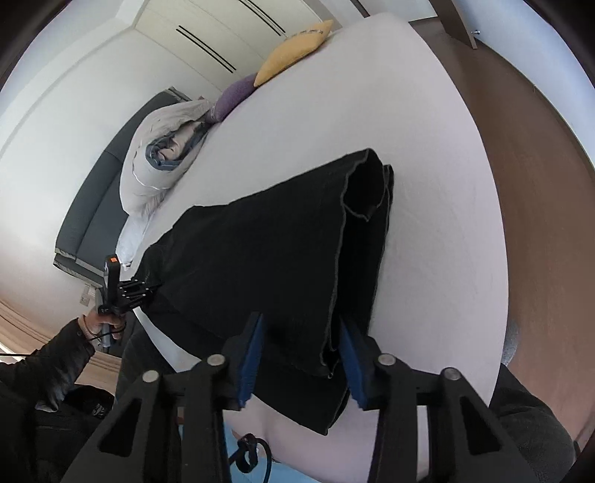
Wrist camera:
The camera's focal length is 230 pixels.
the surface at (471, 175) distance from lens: 14.6 centimetres
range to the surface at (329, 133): 29.6 centimetres
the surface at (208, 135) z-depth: 106.4 centimetres
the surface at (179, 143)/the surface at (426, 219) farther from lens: the surface at (179, 143)
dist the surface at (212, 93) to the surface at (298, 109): 271.6 centimetres
